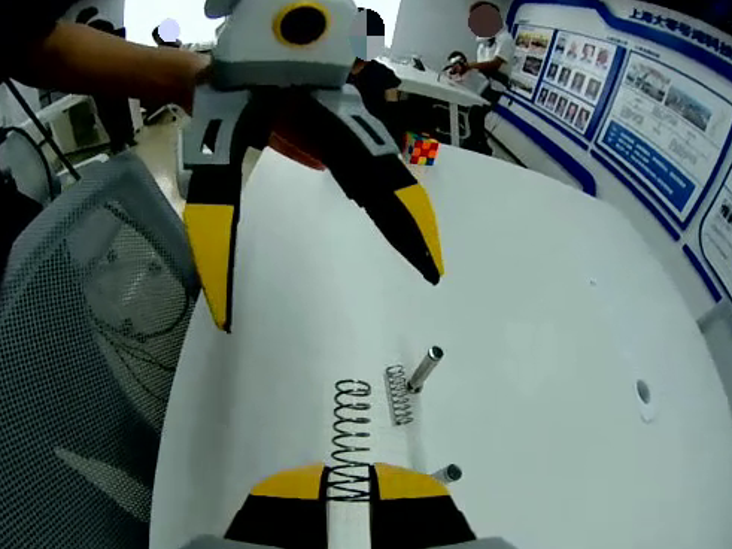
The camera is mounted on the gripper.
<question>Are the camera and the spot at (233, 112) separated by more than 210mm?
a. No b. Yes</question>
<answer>a.</answer>
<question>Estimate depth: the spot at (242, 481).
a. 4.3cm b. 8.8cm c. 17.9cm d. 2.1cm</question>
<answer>c.</answer>
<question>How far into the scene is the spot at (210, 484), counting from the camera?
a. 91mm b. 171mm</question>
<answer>b.</answer>
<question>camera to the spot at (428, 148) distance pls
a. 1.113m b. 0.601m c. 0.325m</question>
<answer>b.</answer>
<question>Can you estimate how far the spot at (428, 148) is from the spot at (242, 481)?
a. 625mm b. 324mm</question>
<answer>a.</answer>
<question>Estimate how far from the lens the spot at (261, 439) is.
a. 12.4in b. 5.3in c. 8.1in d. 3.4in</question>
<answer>c.</answer>
